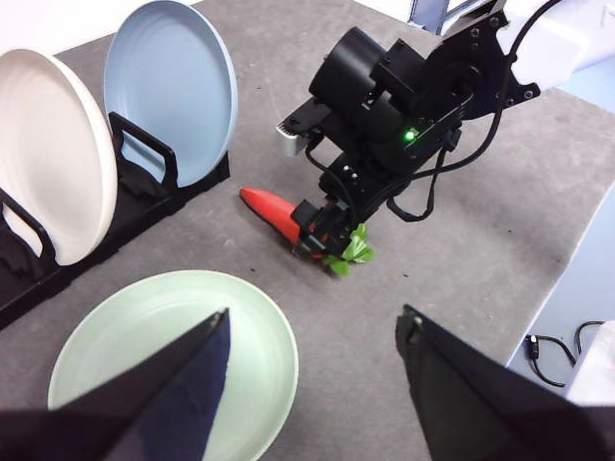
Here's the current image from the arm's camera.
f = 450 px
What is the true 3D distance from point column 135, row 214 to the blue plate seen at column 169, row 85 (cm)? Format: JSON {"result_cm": 15.3}
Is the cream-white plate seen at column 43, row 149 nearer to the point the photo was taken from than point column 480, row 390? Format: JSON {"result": false}
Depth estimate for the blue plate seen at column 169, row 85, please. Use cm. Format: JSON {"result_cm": 52.5}
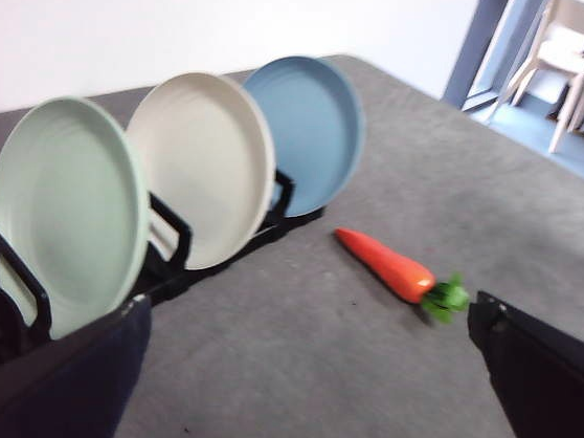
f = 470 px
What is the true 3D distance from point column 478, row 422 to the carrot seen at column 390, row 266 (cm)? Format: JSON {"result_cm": 45.8}
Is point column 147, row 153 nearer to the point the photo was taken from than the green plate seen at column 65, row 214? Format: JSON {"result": false}
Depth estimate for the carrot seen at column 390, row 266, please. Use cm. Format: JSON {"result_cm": 54.5}
